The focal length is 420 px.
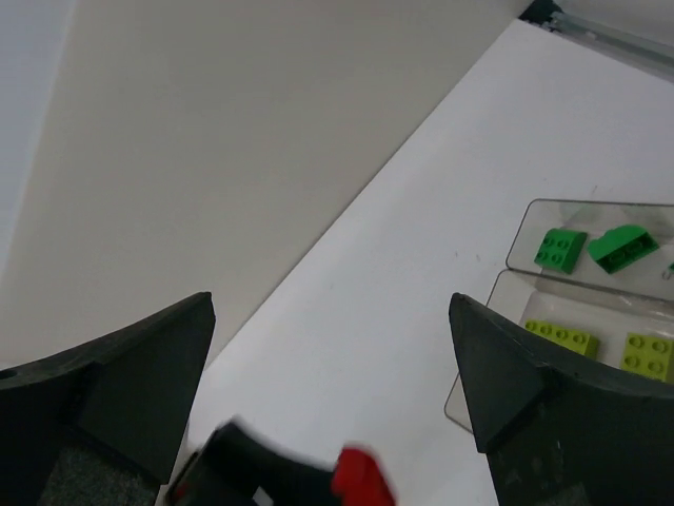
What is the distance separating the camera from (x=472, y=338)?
12.3 centimetres

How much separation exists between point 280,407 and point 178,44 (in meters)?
0.605

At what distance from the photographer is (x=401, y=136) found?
2.526ft

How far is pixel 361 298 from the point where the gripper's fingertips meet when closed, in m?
0.531

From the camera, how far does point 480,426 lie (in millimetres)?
115

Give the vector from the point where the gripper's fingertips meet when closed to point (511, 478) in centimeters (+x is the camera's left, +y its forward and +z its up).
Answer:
(-4.4, -5.6, -3.3)

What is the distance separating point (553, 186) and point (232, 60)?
0.488 meters

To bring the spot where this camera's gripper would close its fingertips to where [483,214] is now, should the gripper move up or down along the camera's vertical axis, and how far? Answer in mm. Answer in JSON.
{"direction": "up", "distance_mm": 66}

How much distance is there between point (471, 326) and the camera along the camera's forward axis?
123mm

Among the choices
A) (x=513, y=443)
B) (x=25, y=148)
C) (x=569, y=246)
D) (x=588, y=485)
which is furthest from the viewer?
(x=25, y=148)

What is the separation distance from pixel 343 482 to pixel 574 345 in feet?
0.792

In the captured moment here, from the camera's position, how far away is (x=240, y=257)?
87.4 centimetres

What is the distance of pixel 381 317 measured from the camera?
24.32 inches

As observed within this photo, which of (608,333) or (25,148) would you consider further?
(25,148)

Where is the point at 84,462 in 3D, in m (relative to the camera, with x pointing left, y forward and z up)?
(0.050, 0.078, -0.040)

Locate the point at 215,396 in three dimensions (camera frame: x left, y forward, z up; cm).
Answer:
(30.6, 96.0, -34.3)

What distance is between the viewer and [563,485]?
0.073 meters

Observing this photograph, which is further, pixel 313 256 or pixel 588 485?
pixel 313 256

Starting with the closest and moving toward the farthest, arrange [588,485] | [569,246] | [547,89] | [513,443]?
[588,485] < [513,443] < [569,246] < [547,89]

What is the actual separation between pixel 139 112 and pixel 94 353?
658 mm

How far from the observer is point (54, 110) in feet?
2.018

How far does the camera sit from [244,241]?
848mm

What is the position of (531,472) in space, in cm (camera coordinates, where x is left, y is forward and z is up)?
(-3.8, 8.4, -4.5)

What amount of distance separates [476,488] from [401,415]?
12.7 cm

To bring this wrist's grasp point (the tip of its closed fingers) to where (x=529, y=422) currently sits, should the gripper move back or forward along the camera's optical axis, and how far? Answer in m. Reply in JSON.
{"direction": "back", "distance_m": 0.065}

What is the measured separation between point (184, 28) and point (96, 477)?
642mm

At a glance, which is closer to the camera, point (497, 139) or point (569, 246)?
point (569, 246)
